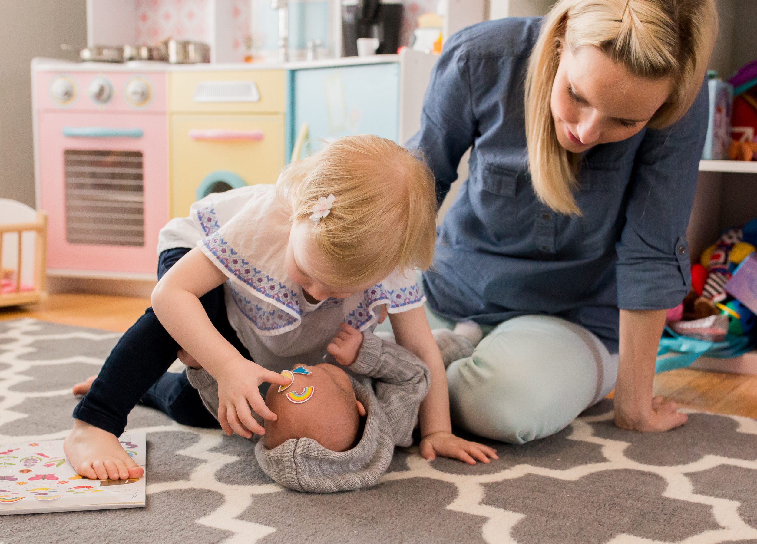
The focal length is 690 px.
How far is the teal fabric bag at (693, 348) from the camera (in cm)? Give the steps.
Endpoints: (657, 347), (756, 347)
Physical size ≈ 21.7 cm
Apparent size = 756 - 657 = 99 px
Depth = focal length * physical size / apparent size = 690 * 21.7 / 99 = 151.2 cm
